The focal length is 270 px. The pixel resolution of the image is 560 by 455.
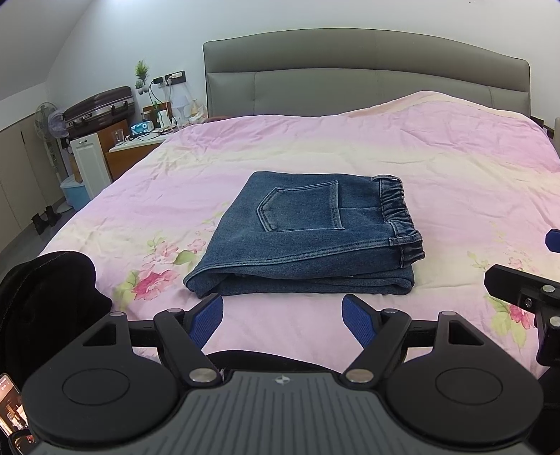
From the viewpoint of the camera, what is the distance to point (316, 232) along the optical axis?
36.1cm

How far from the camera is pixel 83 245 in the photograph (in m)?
0.434

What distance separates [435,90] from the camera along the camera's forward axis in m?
0.900

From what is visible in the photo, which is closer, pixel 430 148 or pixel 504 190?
pixel 504 190

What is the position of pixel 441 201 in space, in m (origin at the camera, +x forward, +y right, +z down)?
(0.457, 0.316, -0.052)

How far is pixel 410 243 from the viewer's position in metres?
0.304

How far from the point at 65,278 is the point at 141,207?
0.312 metres

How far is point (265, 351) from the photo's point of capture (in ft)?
0.869

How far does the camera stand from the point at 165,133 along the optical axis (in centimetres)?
132.1

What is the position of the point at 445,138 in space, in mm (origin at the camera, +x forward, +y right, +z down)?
(706, 525, -285)

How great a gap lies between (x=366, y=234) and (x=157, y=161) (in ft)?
2.154

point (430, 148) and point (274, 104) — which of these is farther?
point (274, 104)

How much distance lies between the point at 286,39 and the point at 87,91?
5.221ft

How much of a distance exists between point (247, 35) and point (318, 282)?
4.508 feet

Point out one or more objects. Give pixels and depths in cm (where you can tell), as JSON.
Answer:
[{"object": "black garment", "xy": [49, 296]}, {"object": "grey headboard", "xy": [352, 74], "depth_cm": 100.5}, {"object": "pink floral bedspread", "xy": [441, 167], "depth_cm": 57.5}, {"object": "suitcase", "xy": [99, 110], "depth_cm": 121.3}]

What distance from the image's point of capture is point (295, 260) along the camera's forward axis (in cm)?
32.0

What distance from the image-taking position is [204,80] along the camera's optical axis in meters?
1.353

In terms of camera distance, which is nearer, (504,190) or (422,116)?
(504,190)
